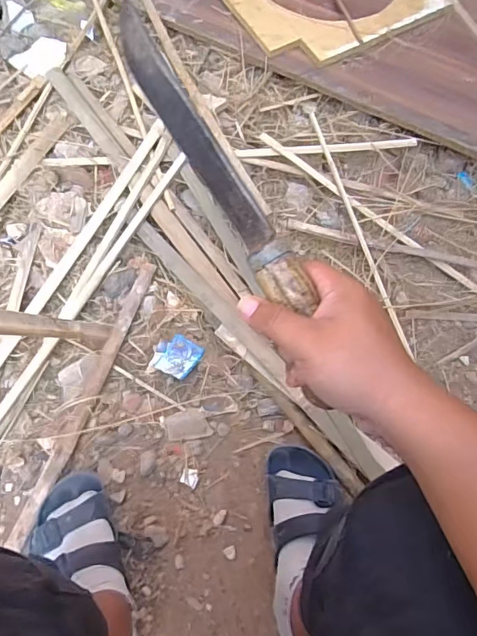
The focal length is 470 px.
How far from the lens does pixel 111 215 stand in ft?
2.870

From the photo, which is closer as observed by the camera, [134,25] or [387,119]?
[134,25]

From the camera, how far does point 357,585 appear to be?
1.204ft

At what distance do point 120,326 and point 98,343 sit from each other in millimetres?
52

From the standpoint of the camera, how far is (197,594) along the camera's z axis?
698 millimetres

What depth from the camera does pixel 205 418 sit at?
0.793 m

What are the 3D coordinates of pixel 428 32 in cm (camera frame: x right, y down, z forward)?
(39.8, -59.8, 98.9)

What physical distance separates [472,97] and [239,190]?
0.852 metres

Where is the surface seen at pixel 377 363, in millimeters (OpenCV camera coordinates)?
(83, 27, 283)

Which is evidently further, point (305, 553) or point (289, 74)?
point (289, 74)

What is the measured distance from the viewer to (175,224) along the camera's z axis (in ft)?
2.878

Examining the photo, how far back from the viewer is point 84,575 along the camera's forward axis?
24.35 inches

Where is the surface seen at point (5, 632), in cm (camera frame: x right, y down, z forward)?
(-15.7, 21.2, 32.1)

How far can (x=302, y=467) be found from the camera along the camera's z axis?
0.741m

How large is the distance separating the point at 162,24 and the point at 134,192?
0.401 metres

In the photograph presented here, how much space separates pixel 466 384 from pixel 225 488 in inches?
17.32

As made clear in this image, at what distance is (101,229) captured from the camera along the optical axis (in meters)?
0.869

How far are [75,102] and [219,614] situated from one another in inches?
37.38

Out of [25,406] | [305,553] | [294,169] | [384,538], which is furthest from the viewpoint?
[294,169]

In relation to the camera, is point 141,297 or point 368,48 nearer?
point 141,297

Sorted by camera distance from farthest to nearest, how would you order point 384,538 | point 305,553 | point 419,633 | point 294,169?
1. point 294,169
2. point 305,553
3. point 384,538
4. point 419,633

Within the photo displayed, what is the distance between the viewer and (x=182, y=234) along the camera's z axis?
2.868ft

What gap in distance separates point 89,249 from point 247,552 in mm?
575
